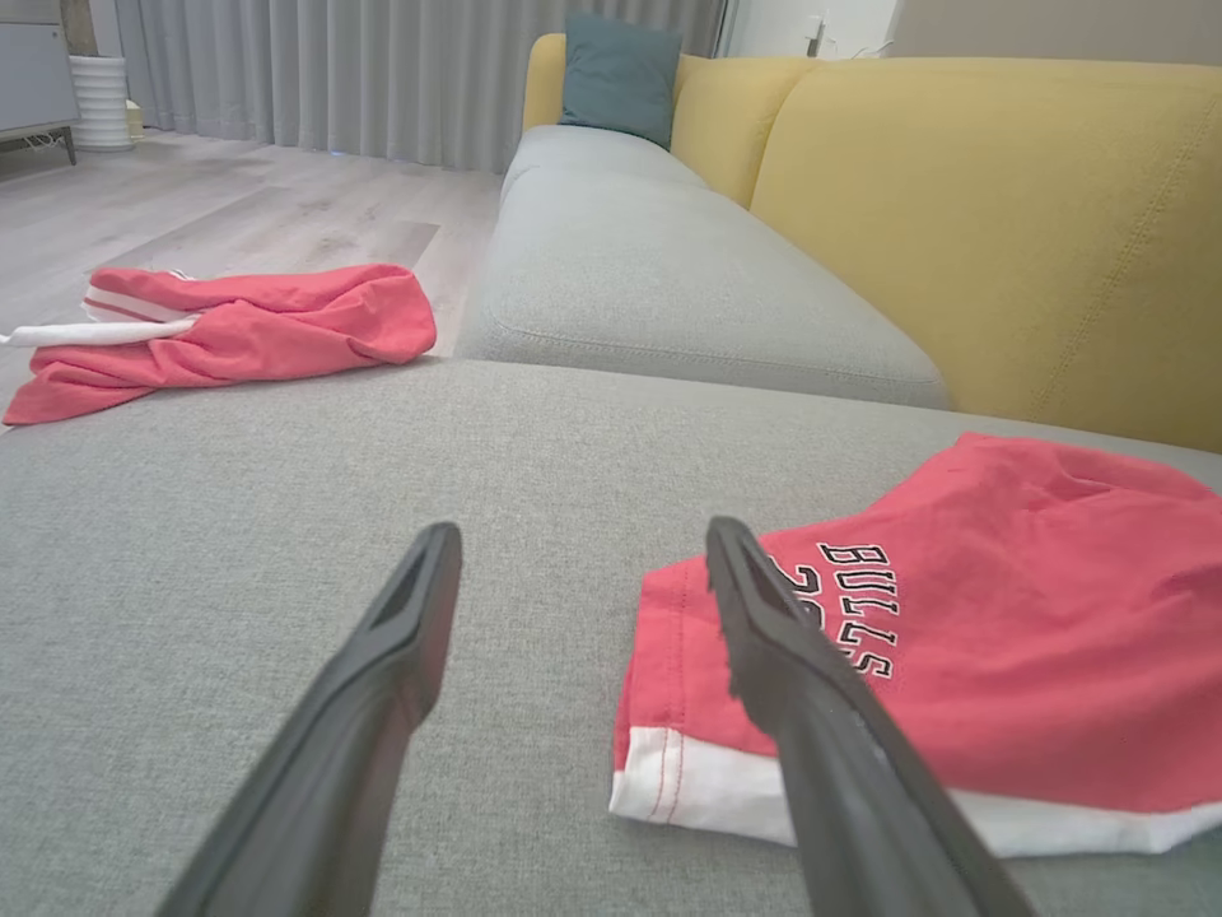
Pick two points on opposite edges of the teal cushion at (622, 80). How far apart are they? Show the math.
Real span: about 43.1 cm
Endpoints: (565, 74), (673, 86)
Span in pixels = sqrt((673 - 565)^2 + (86 - 74)^2) = 109 px
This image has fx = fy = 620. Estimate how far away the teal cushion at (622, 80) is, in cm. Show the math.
Depth = focal length * real span / span in pixels = 620 * 43.1 / 109 = 245.2 cm
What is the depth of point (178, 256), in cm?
164.8
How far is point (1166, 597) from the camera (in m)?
0.240
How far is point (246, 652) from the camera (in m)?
0.220
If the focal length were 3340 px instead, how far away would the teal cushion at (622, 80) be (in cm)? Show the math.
Depth = focal length * real span / span in pixels = 3340 * 43.1 / 109 = 1320.7 cm
